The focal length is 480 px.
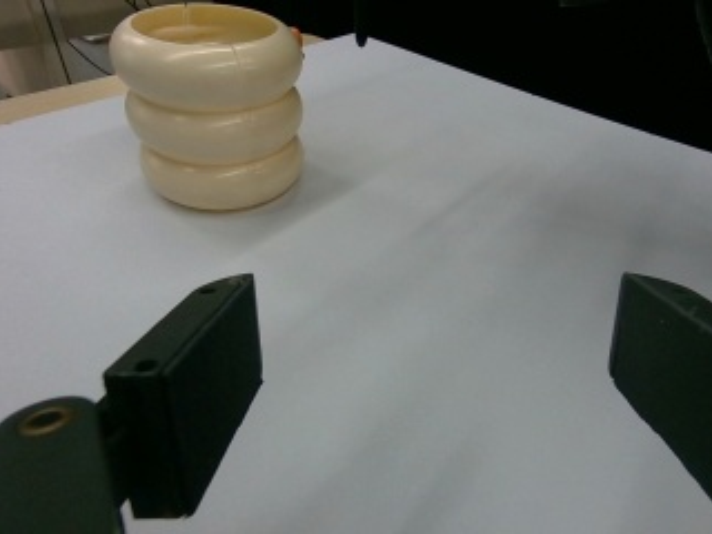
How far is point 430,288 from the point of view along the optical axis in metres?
0.271

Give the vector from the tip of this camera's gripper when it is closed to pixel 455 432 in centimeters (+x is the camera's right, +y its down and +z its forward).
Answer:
(2.3, 6.4, 9.3)

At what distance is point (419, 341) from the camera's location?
0.794ft

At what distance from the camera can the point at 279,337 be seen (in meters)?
0.240

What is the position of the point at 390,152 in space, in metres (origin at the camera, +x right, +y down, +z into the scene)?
(0.028, -0.092, 0.386)

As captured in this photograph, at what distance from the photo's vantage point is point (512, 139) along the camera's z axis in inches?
16.38

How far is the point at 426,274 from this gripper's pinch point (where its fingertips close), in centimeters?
16.9

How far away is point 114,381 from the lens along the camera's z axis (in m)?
0.068

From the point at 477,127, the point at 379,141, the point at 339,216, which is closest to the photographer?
the point at 339,216

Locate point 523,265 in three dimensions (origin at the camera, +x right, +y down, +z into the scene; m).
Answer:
(0.104, -0.001, 0.290)

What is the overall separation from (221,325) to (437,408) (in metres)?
0.152

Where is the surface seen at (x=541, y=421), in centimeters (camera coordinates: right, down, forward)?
(8.4, 6.9, 21.0)

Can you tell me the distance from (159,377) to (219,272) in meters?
0.211

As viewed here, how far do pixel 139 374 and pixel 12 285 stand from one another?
0.237 metres

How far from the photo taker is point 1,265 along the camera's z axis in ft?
0.877

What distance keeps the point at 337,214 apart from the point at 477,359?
0.450 feet

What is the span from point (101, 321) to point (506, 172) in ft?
0.960

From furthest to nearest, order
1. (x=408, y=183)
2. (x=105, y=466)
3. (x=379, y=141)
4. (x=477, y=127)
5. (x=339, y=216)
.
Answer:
(x=477, y=127), (x=379, y=141), (x=408, y=183), (x=339, y=216), (x=105, y=466)

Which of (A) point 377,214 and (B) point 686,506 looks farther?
(A) point 377,214

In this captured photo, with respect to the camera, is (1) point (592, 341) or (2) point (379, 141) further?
(2) point (379, 141)

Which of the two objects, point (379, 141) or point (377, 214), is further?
point (379, 141)

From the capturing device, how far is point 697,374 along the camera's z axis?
0.075 meters

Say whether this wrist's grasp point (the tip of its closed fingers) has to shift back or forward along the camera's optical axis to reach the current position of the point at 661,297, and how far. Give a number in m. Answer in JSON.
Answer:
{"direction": "back", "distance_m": 0.029}

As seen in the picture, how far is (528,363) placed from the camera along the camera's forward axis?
0.769 feet

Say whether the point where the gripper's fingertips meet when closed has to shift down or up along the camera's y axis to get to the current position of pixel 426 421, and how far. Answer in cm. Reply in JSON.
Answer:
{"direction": "down", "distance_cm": 6.0}

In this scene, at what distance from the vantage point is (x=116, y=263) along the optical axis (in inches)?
10.78

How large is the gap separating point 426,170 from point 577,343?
18.1 cm
